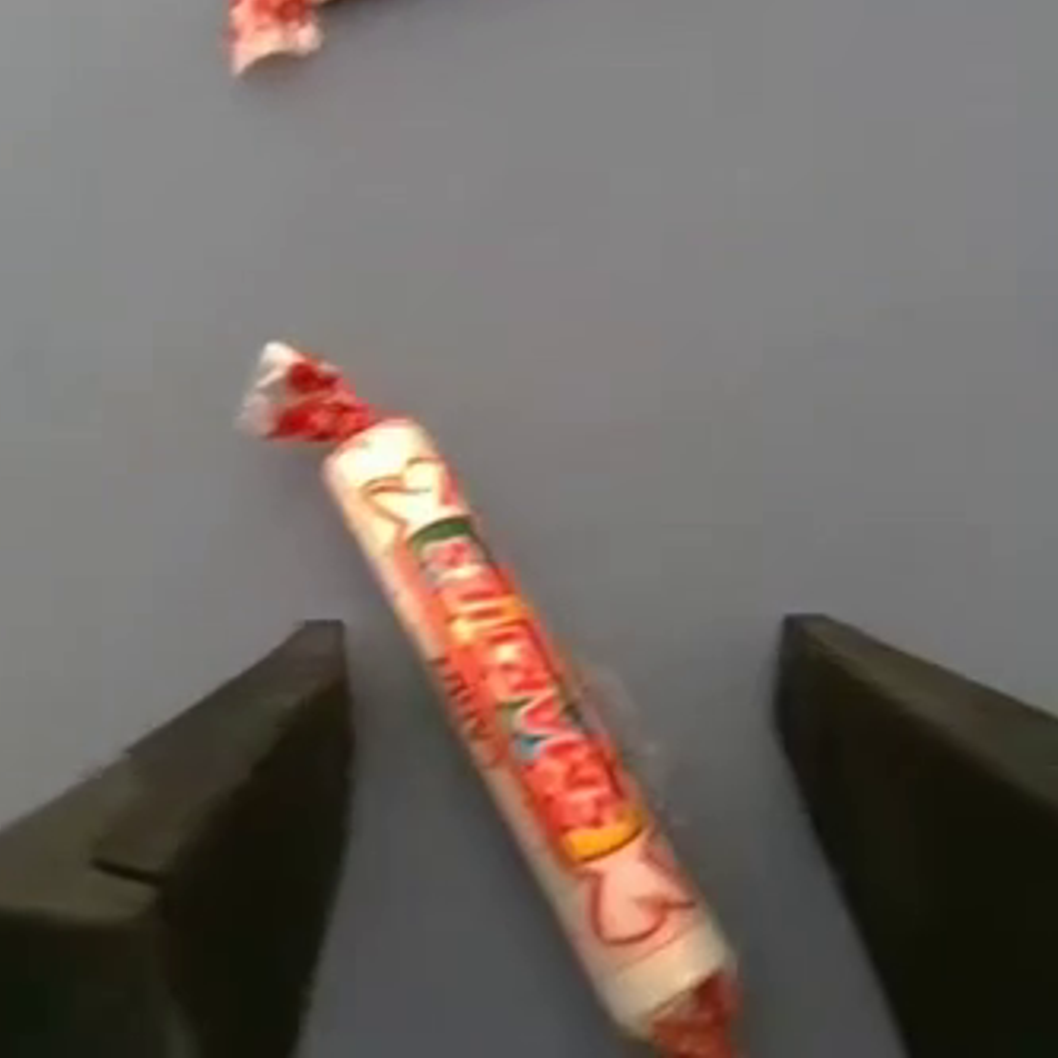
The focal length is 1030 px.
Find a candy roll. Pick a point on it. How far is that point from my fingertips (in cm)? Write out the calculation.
Where the fingertips would meet: at (561, 677), depth ~ 11.0 cm
Candy roll: at (652, 948), depth ~ 9.0 cm
Forward = object depth - fingertip depth = 9.0 - 11.0 = -2.0 cm
Right of the fingertips ~ 0.6 cm
Down from the fingertips ~ 2.0 cm
Total distance = sqrt(forward**2 + right**2 + down**2) = sqrt((-2.0)**2 + 0.6**2 + 2.0**2) = 2.9 cm
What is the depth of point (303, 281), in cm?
12.8
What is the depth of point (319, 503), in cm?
11.7
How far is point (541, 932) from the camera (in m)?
0.100
